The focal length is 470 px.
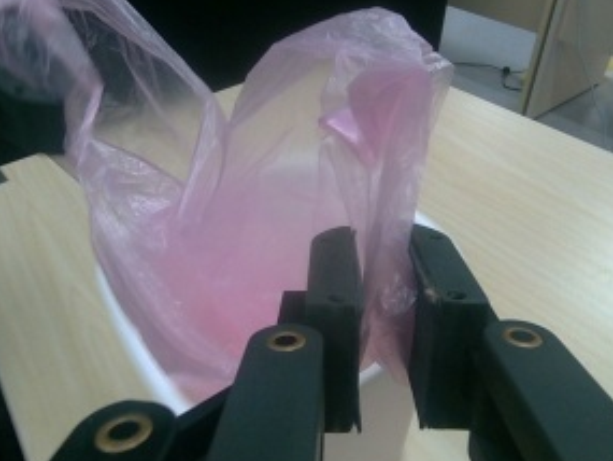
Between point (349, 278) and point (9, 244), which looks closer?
point (349, 278)

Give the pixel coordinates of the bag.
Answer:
[308,188]

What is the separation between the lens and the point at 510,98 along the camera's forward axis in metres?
1.985

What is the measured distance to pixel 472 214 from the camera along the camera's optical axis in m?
0.439

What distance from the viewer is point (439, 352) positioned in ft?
0.251

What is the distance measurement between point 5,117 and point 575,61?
2.119m

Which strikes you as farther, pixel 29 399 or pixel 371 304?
pixel 29 399

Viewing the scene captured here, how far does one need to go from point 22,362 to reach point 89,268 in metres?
0.093

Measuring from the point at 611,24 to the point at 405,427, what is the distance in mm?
1712

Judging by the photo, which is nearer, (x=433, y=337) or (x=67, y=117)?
(x=433, y=337)

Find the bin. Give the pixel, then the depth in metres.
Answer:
[377,401], 0.216 metres

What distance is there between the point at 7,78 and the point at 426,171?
0.396 m

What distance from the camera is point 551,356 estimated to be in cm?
6.4

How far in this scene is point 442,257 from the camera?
88mm

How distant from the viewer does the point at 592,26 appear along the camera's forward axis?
1504mm

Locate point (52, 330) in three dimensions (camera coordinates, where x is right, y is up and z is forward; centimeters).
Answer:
(-19.4, -7.7, 36.6)

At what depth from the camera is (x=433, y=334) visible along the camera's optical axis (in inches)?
2.99

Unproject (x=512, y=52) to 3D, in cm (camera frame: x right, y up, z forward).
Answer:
(103.0, 88.5, 226.5)

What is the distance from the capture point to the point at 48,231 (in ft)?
1.485
